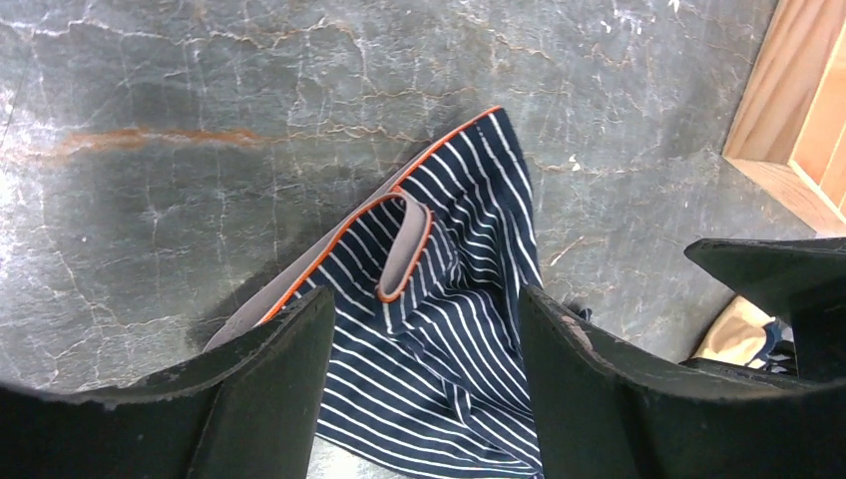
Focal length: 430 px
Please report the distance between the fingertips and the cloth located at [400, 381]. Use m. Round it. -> 0.08
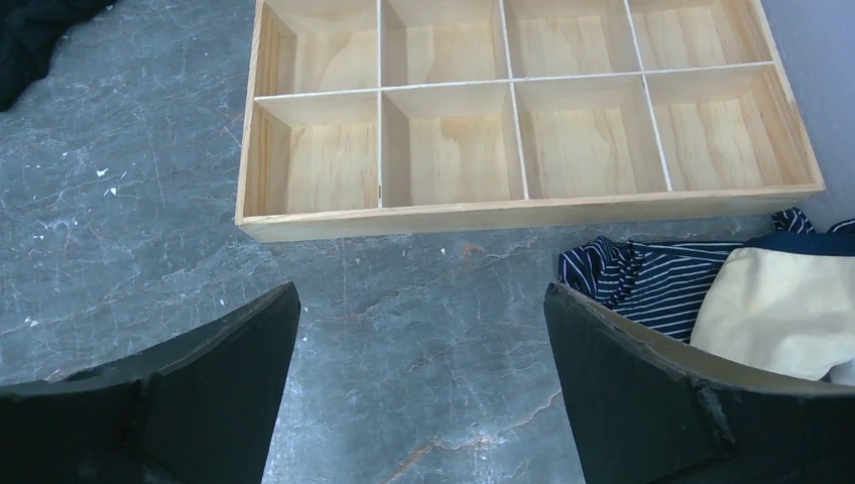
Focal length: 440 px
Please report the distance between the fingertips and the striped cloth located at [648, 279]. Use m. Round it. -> 0.24
